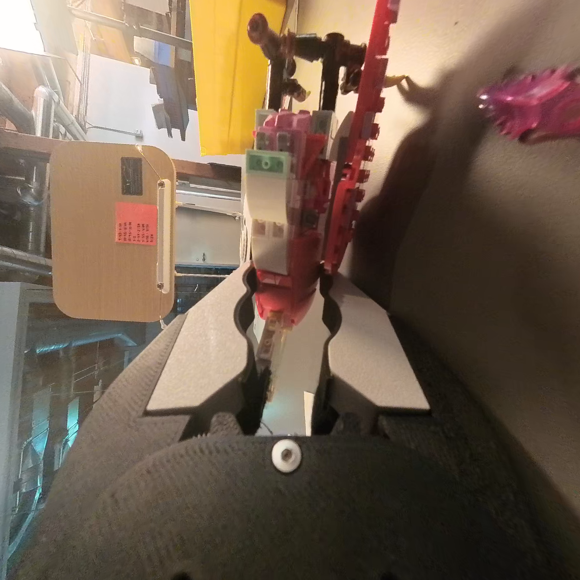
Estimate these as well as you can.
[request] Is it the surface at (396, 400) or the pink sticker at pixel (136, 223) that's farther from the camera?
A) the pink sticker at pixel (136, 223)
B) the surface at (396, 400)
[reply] A
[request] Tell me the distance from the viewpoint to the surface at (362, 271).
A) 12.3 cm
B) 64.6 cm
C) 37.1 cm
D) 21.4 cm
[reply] A
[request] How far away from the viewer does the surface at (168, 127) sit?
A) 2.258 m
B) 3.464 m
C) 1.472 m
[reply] A
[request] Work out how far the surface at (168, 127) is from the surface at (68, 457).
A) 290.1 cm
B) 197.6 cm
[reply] A
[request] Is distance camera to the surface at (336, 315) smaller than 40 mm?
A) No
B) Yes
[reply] A
